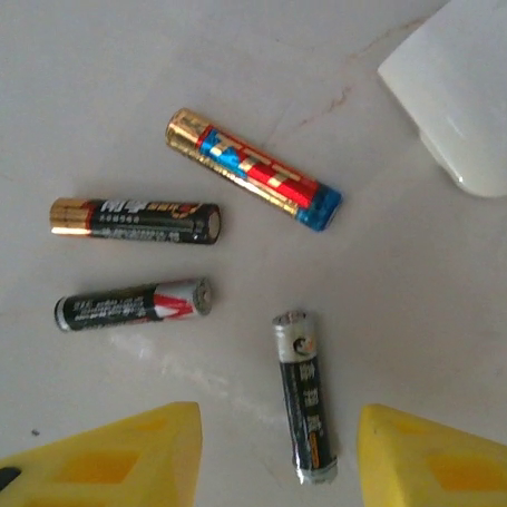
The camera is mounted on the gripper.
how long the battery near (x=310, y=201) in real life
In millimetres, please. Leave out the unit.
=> 43
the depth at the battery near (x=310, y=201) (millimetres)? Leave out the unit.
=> 94
